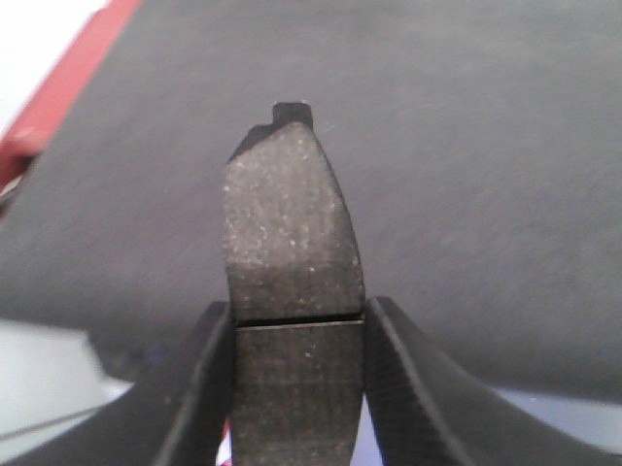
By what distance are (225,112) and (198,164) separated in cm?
7.1

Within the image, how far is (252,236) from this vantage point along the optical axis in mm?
114

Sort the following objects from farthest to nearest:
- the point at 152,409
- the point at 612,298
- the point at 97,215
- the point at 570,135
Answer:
the point at 570,135 → the point at 97,215 → the point at 612,298 → the point at 152,409

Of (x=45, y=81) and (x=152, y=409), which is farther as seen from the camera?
(x=45, y=81)

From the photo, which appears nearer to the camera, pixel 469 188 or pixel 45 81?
pixel 469 188

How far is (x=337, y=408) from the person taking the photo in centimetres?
11.7

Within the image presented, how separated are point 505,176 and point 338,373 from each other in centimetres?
36.5

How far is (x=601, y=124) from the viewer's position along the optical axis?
46.6 centimetres

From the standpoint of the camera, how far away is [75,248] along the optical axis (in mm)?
398

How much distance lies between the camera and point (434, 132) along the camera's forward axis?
0.464 meters

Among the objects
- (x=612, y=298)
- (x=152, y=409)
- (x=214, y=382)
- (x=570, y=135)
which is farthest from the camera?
(x=570, y=135)

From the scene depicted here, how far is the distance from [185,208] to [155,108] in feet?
0.464

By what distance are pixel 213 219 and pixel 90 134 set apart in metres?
0.178

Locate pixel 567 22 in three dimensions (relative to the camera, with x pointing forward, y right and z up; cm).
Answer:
(56.9, 31.5, 22.3)

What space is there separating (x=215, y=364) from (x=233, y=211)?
0.036 m

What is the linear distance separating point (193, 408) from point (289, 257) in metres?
0.044

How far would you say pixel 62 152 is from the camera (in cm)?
46.8

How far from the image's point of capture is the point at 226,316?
11.1cm

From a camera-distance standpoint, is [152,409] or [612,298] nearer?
[152,409]

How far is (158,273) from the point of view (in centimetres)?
37.9

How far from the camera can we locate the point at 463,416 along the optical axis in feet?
0.234

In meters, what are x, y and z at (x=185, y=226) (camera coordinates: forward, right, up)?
(0.401, -0.096, -0.013)

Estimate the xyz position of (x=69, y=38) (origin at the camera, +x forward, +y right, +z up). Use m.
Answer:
(0.659, -0.314, 0.237)
